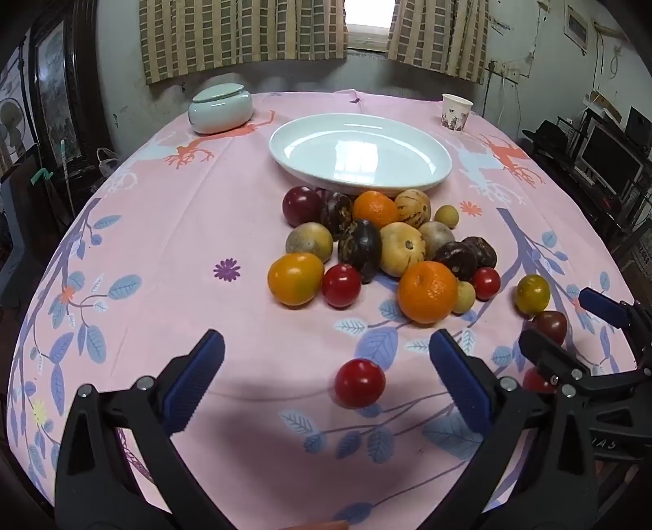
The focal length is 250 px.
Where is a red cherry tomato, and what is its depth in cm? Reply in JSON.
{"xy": [342, 282], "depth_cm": 17.7}
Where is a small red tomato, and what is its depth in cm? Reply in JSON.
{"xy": [361, 378], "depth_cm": 13.3}
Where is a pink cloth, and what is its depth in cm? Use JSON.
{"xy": [170, 251], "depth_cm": 21.9}
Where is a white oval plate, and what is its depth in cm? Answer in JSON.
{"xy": [347, 153], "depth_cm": 34.3}
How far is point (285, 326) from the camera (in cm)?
17.9
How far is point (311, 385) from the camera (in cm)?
15.0
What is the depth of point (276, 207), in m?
0.267
